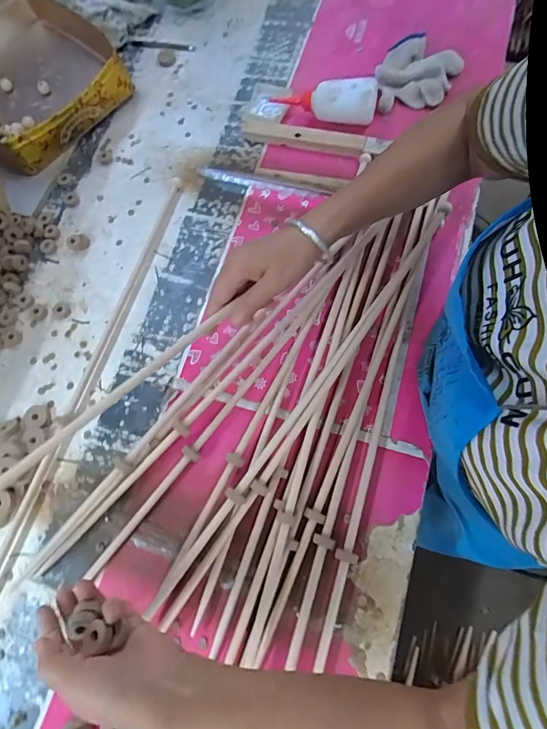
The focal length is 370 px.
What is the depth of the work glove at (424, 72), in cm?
63.2
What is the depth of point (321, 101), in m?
0.60
